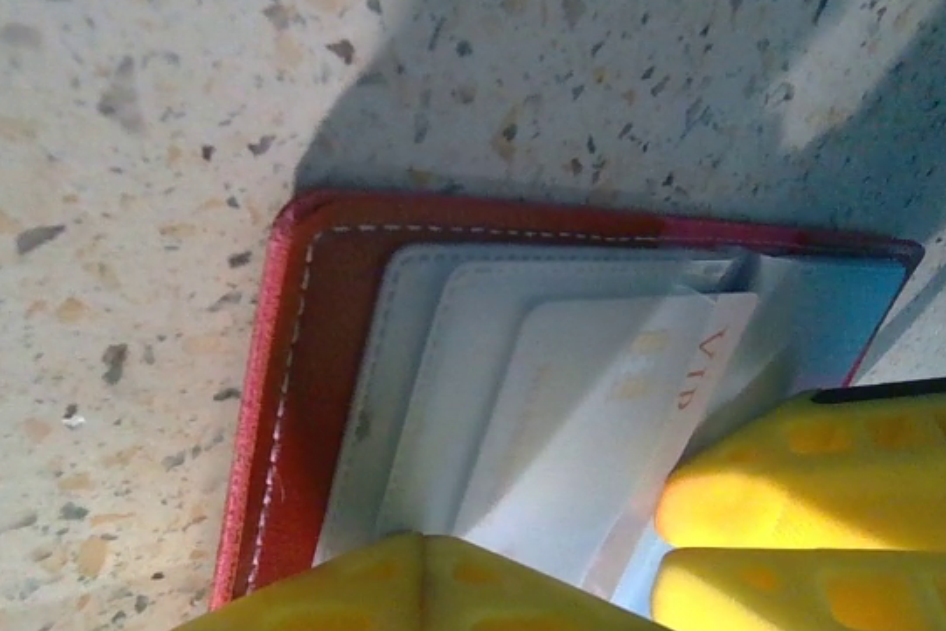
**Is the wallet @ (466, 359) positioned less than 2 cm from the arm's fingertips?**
nope

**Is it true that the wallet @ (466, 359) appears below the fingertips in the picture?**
nope

